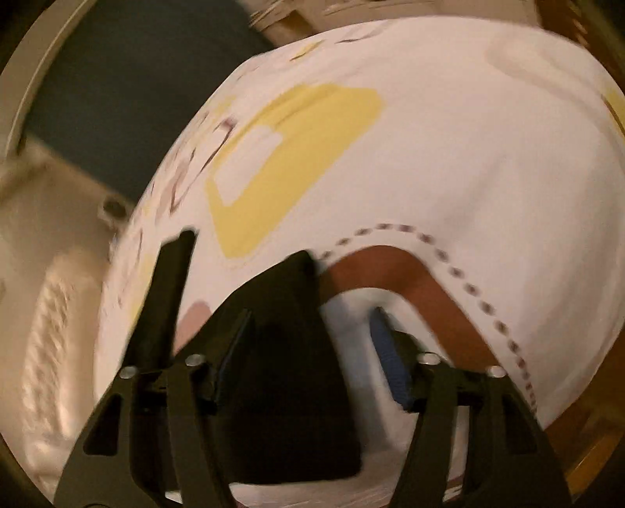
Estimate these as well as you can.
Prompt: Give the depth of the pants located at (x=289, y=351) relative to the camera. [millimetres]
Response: about 112 millimetres

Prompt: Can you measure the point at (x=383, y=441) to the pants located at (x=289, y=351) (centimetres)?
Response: about 6.4 centimetres

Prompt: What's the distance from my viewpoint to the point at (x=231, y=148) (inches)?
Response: about 11.6 inches

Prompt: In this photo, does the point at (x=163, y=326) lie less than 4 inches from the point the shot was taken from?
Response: no

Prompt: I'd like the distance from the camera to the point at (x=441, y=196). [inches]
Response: about 4.2 inches

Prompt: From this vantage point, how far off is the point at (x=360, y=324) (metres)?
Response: about 0.109 metres

